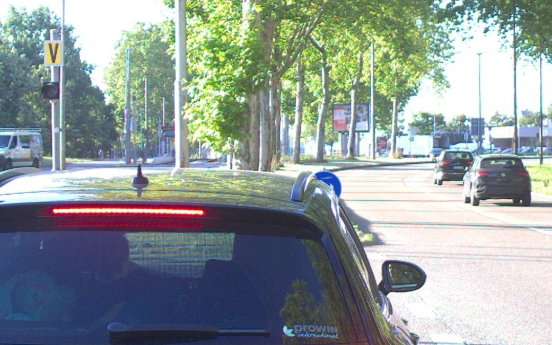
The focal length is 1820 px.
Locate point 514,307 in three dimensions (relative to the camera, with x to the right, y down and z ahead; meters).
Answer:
(2.36, 1.32, 17.98)

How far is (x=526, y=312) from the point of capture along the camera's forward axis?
57.0ft

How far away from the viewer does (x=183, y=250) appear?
16.5 ft

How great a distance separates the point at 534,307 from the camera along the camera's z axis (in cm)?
1796

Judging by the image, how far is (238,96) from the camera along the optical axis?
40.8m

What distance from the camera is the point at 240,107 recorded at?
40.7m

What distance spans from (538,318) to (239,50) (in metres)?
25.2

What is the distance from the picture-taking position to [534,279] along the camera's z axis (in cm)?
2213

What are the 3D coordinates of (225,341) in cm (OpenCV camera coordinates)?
(-13, 44, 477)

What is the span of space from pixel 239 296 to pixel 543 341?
1013 centimetres

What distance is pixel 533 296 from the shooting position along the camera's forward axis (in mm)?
19348

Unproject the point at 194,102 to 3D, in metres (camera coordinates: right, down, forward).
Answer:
(-1.91, -1.65, 42.84)

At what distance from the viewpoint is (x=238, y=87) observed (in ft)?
134

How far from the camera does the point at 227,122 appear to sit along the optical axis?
40.6 metres
